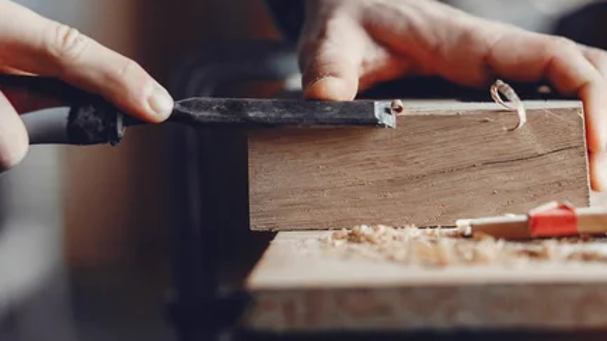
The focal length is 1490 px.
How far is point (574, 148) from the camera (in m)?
0.740
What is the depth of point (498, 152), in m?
0.735
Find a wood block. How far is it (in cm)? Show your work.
Location: (419, 169)
Opposite edges: (248, 183), (585, 152)
Size in pixels = √((585 − 248)² + (183 − 152)²) = 338 px
Physical size ≈ 16.6 cm
Depth = focal length × physical size ÷ size in pixels = 1490 × 16.6 ÷ 338 = 73.2 cm
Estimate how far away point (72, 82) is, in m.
0.708
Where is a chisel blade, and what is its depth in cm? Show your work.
Location: (282, 114)
Opposite edges: (173, 111), (394, 114)
Size in pixels = √((394 − 173)² + (114 − 111)²) = 221 px
Physical size ≈ 10.5 cm
Depth = focal length × physical size ÷ size in pixels = 1490 × 10.5 ÷ 221 = 70.8 cm
